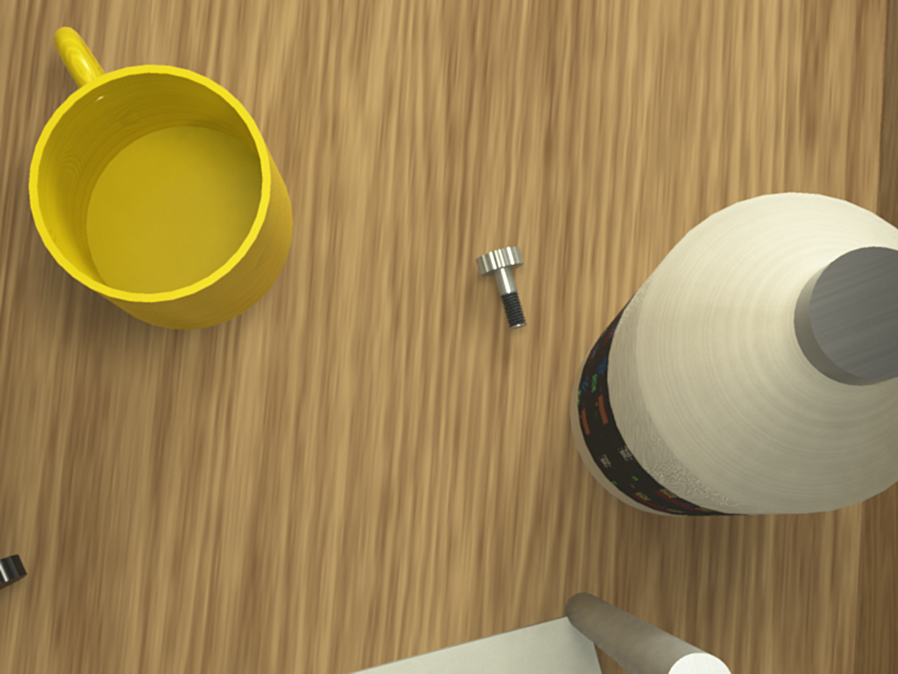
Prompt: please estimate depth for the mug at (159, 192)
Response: 66.2 centimetres

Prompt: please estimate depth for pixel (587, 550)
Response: 64.8 centimetres

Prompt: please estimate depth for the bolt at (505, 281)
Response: 64.8 centimetres

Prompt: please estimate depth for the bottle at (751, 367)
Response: 38.3 centimetres

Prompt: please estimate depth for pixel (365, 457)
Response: 65.3 centimetres

